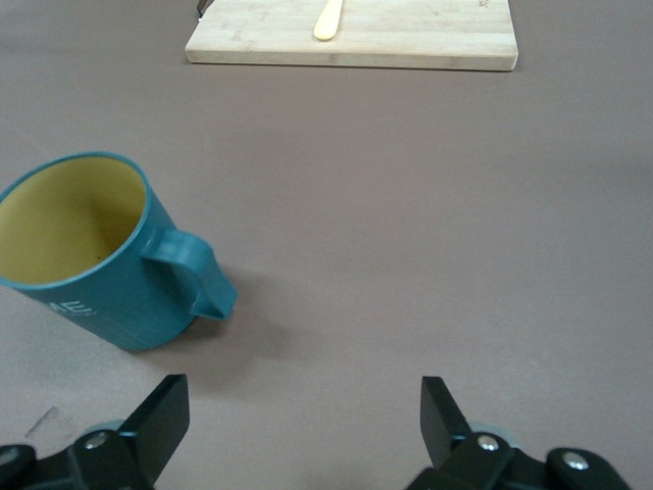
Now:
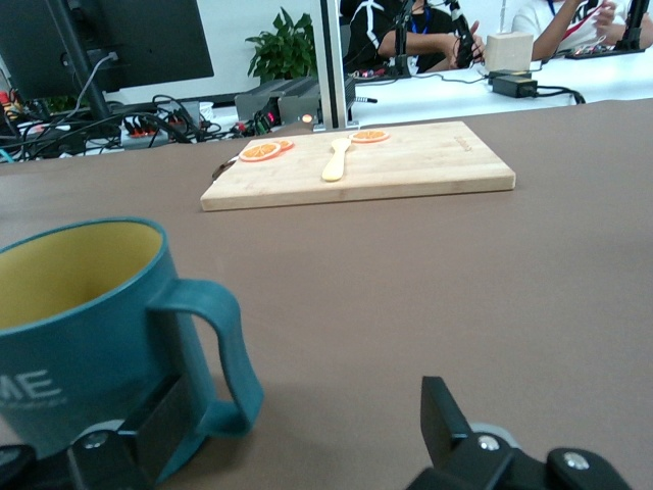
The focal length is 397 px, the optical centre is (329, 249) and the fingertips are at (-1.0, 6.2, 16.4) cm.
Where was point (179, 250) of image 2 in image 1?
[165, 116]
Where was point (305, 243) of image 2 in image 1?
[289, 122]
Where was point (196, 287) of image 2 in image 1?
[177, 240]
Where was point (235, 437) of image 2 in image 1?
[216, 319]
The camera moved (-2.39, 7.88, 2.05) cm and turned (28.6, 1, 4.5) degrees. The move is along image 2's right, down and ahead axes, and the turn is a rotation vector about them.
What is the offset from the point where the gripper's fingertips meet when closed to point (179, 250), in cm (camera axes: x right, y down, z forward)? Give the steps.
Same point in image 1: (165, 116)
Lens distortion: small
With the camera's turn undone = (165, 116) rotated by (-28.6, -1, -4.5) degrees = (160, 332)
Shift in y = 332 − 250 = 82 px
Pixels from centre = 332 − 249 = 83 px
Depth = (focal length × move down − pixels from centre × move ahead) / shift = (397 × 7.88 − 83 × 2.05) / 82 = (3128.36 − 170.15) / 82 = 2958.21 / 82 = 36.1 cm
Right of the camera ≈ -13.8 cm
Down from the camera ≈ 0.1 cm
From the fingertips = (right, down, depth) − fingertips = (-13.8, 0.1, 36.1) − (-1.0, 6.2, 16.4) = (-12.8, -6.1, 19.7) cm
Is that point where the fingertips would close? no
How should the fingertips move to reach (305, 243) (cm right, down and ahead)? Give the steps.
Same point in image 1: (289, 122)
Lens distortion: small
With the camera's turn undone = (289, 122) rotated by (-28.6, -1, -4.5) degrees = (281, 329)
Shift in y = 329 − 243 = 86 px
Pixels from centre = 329 − 249 = 80 px
Depth = (focal length × move down − pixels from centre × move ahead) / shift = (397 × 7.88 − 80 × 2.05) / 86 = (3128.36 − 164) / 86 = 2964.36 / 86 = 34.5 cm
Right of the camera = (x − centre x) × depth / focal length = (305 − 329) × 34.5 / 397 = -2.1 cm
Down from the camera = (y − centre y) × depth / focal length = (243 − 249) × 34.5 / 397 = -0.5 cm
From the fingertips = (right, down, depth) − fingertips = (-2.1, -0.5, 34.5) − (-1.0, 6.2, 16.4) = (-1.1, -6.7, 18.1) cm
Is that point where the fingertips would close? no
